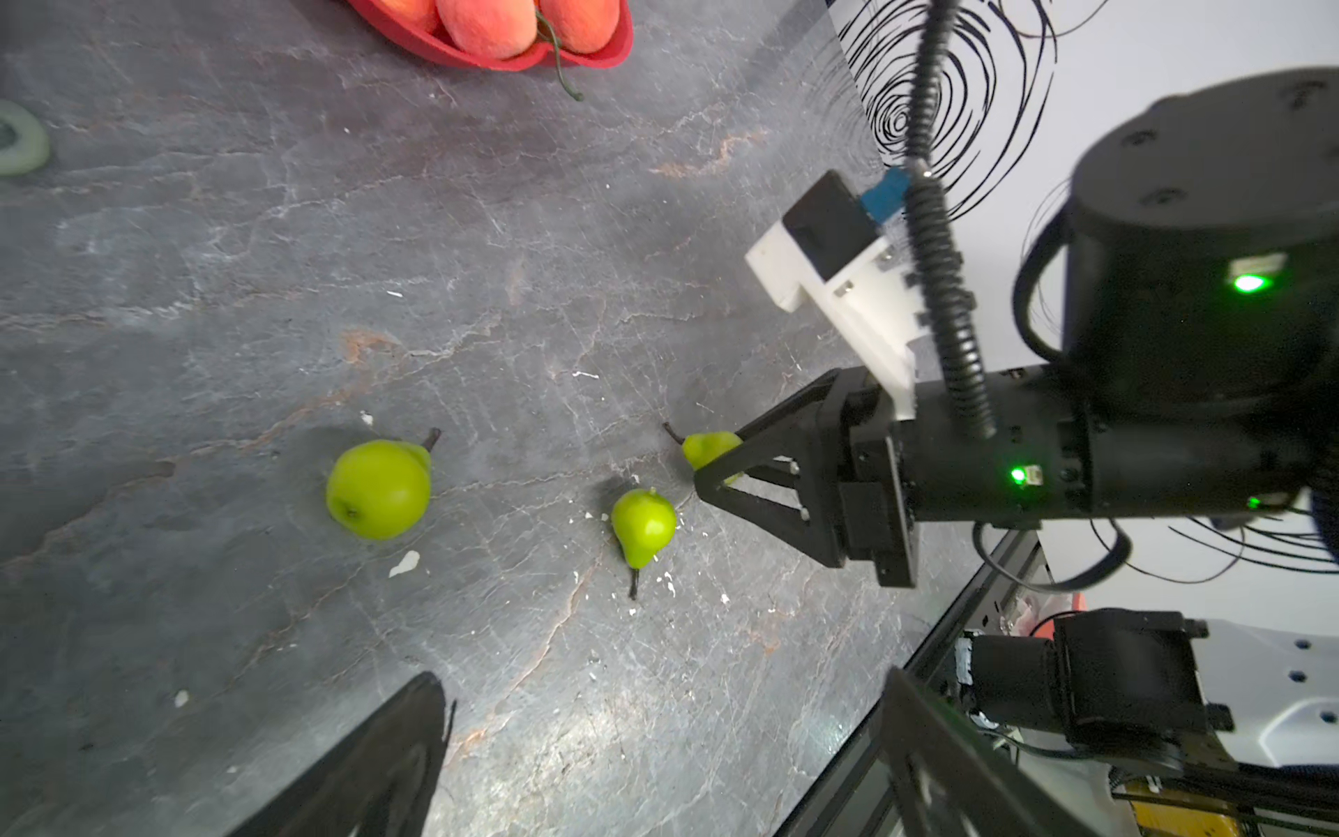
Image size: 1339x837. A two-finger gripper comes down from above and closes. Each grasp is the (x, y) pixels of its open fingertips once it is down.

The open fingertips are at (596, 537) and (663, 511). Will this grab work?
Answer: Yes

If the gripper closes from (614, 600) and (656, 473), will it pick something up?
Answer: Yes

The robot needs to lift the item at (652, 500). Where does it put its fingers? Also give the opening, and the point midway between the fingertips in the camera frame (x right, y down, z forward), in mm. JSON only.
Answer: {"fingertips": [[620, 478], [645, 581]], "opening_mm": 49, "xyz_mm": [-16, 49, 234]}

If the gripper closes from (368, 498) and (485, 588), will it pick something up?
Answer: No

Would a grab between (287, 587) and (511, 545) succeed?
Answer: No

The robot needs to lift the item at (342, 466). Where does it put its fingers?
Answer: [[305, 446], [441, 534]]

